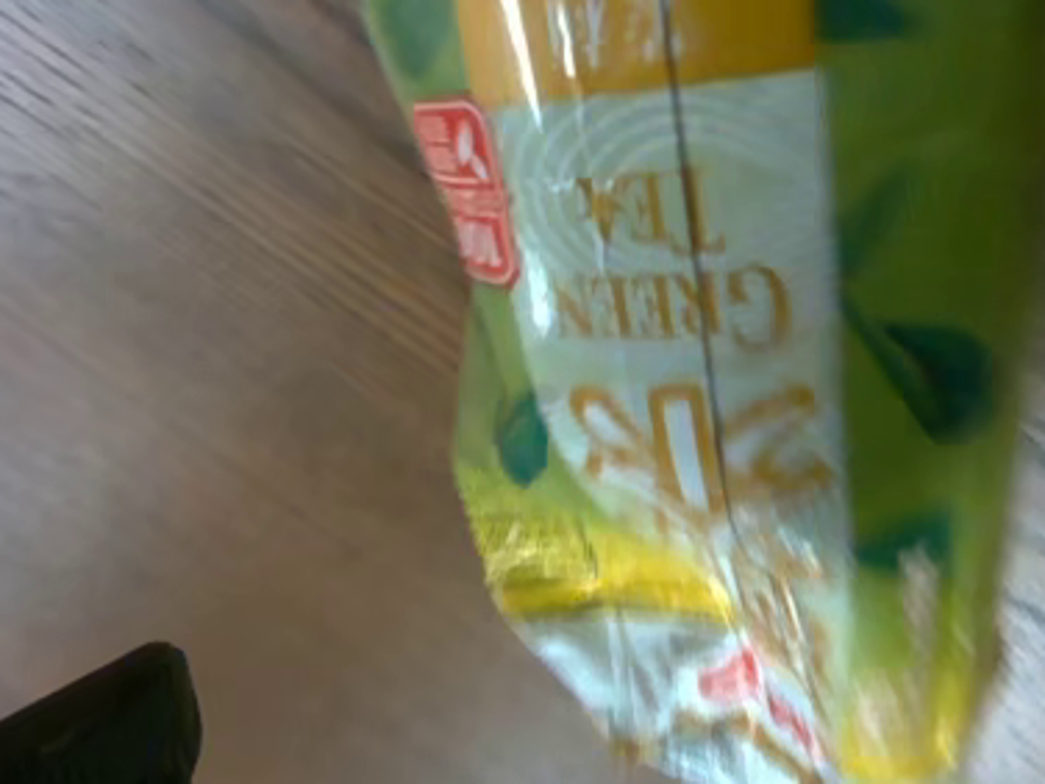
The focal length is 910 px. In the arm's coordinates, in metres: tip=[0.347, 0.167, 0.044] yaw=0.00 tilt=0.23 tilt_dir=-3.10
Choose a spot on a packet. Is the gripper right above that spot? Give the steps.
Packet: pixel (712, 51)
Spot straight below the gripper: (699, 467)
Error right in the picture ≈ 0.005 m
Error up in the picture ≈ 0.064 m
Picture right, in the arm's axes = (cos(yaw), sin(yaw)) = (cos(0.00), sin(0.00)) = (1.000, 0.000)
Picture up, in the arm's axes = (-sin(yaw), cos(yaw)) = (0.000, 1.000)
Move = error right × picture right + error up × picture up = 0.005 × (1.000, 0.000) + 0.064 × (0.000, 1.000) = (0.005, 0.064) m
New position = tip + move = (0.347, 0.167) + (0.005, 0.064) = (0.352, 0.231) m
Distance to move = √(0.005² + 0.064²) = 0.064 m
Lined up (within 0.02 m)? 0.064 ≥ 0.02, so no
